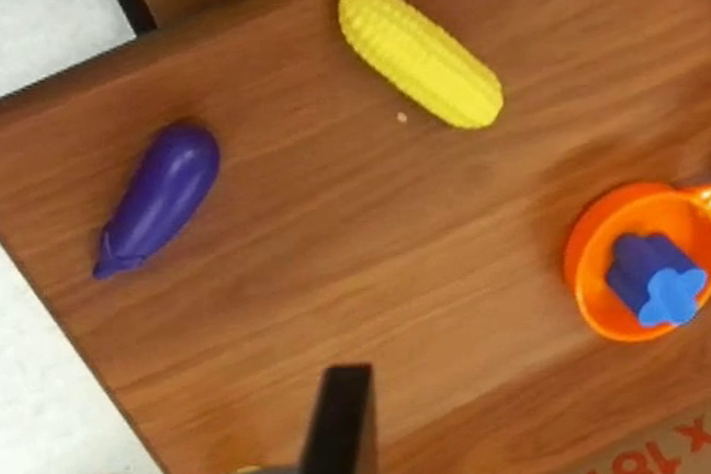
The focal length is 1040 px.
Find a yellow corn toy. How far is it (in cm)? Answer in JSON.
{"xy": [420, 58], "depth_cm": 45.0}
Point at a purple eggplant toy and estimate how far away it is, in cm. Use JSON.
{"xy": [163, 197], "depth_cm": 46.5}
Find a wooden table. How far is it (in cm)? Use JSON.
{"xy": [420, 261], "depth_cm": 54.5}
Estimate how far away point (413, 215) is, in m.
0.53
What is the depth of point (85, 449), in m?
1.39
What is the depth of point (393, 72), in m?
0.46
